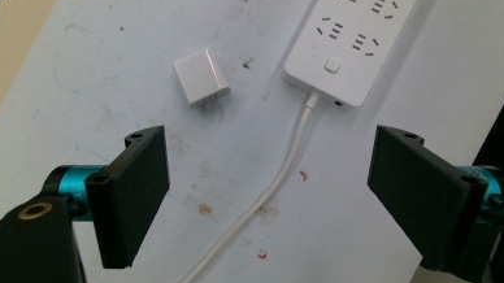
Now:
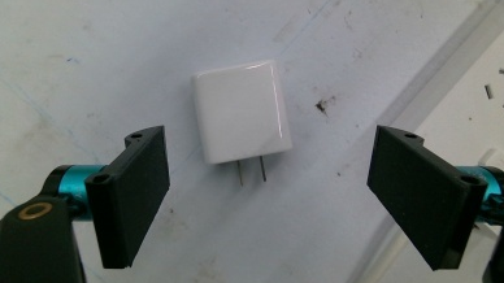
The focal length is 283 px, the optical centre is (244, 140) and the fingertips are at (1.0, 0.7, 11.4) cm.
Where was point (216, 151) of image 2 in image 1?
[191, 98]
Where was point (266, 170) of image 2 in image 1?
[223, 107]
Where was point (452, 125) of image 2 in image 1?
[305, 52]
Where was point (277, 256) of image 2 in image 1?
[242, 152]
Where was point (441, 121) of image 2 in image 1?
[298, 52]
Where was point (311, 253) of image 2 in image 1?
[261, 146]
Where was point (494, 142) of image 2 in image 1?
[329, 55]
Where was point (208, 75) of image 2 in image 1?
[180, 63]
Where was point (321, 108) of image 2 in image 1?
[246, 66]
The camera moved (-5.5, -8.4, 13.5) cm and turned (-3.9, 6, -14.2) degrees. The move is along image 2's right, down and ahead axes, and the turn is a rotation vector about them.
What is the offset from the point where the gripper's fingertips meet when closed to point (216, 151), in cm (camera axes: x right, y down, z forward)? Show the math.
Match in image 1: (191, 98)
Lens distortion: small
Corrected for the turn = (191, 98) rotated by (3.9, -6, 14.2) degrees = (174, 61)
Shift in y = 61 − 151 = -90 px
Pixels from centre = 61 − 140 = -79 px
Depth = (focal length × move down − pixels from centre × move ahead) ÷ shift = (283 × (-8.4) − (-79) × 13.5) ÷ (-90) = (-2377.2 − (-1066.5)) ÷ (-90) = -1310.7 ÷ (-90) = 14.6 cm
Right of the camera = (x − centre x) × depth ÷ focal length = (216 − 244) × 14.6 ÷ 283 = -1.4 cm
Down from the camera = (y − centre y) × depth ÷ focal length = (151 − 140) × 14.6 ÷ 283 = 0.6 cm
From the fingertips = (right, down, depth) − fingertips = (-1.4, 0.6, 14.6) − (1.0, 0.7, 11.4) = (-2.4, -0.1, 3.2) cm
Between the fingers? no
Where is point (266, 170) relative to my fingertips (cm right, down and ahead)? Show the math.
Match in image 1: (223, 107)
Lens distortion: small
Corrected for the turn = (223, 107) rotated by (3.9, -6, 14.2) degrees = (204, 79)
Shift in y = 79 − 170 = -91 px
Pixels from centre = 79 − 140 = -61 px
Depth = (focal length × move down − pixels from centre × move ahead) ÷ shift = (283 × (-8.4) − (-61) × 13.5) ÷ (-91) = (-2377.2 − (-823.5)) ÷ (-91) = -1553.7 ÷ (-91) = 17.1 cm
Right of the camera = (x − centre x) × depth ÷ focal length = (266 − 244) × 17.1 ÷ 283 = 1.3 cm
Down from the camera = (y − centre y) × depth ÷ focal length = (170 − 140) × 17.1 ÷ 283 = 1.8 cm
From the fingertips = (right, down, depth) − fingertips = (1.3, 1.8, 17.1) − (1.0, 0.7, 11.4) = (0.3, 1.1, 5.7) cm
Between the fingers? no
